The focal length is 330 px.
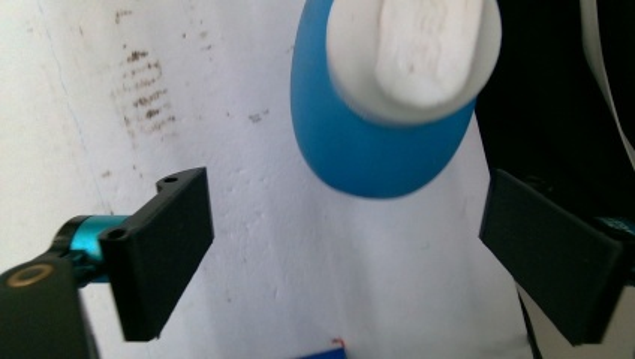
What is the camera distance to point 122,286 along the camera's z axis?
6.9 centimetres

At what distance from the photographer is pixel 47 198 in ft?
0.838

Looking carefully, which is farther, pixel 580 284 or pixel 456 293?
pixel 456 293

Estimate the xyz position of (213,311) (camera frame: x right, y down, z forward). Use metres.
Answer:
(-0.083, 0.105, 0.258)

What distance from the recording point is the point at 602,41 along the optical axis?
267 mm

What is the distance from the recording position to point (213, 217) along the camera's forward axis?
0.834ft

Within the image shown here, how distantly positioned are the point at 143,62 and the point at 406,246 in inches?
9.78

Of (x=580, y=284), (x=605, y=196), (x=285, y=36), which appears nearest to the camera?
(x=580, y=284)

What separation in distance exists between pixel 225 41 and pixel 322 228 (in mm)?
162

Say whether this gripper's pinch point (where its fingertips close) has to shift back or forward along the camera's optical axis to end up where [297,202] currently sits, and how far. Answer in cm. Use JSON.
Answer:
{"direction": "forward", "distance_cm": 13.9}

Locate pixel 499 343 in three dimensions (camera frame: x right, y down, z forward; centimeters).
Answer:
(14.4, 13.0, 25.5)

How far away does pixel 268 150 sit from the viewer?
251 mm

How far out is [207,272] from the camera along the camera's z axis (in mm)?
256

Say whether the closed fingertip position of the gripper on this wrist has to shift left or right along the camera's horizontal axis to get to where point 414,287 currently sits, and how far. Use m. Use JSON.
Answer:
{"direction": "right", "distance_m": 0.066}

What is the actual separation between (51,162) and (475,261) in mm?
341

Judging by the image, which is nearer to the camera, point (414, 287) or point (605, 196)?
point (414, 287)

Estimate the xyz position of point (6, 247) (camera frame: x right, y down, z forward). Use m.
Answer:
(-0.248, 0.054, 0.258)

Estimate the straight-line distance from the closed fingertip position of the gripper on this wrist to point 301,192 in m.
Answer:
0.140

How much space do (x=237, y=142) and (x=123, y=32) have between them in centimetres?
12.2

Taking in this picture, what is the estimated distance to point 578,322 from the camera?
73 millimetres

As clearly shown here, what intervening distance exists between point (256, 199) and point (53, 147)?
166 millimetres

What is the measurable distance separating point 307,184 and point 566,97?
0.807ft

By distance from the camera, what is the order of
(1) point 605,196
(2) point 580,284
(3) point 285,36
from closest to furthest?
(2) point 580,284
(3) point 285,36
(1) point 605,196

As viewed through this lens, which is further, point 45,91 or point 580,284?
point 45,91

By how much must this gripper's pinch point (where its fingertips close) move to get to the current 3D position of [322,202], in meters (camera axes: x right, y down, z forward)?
(-0.006, 0.010, 0.139)

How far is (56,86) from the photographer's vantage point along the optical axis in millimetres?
251

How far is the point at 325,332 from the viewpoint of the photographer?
25.7 cm
